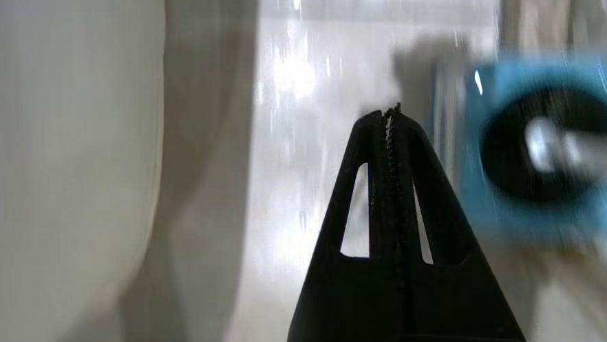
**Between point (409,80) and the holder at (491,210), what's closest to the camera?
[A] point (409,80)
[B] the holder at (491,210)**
[B]

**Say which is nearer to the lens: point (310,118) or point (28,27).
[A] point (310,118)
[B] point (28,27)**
[B]

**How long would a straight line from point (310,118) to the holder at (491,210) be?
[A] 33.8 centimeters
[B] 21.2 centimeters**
[B]

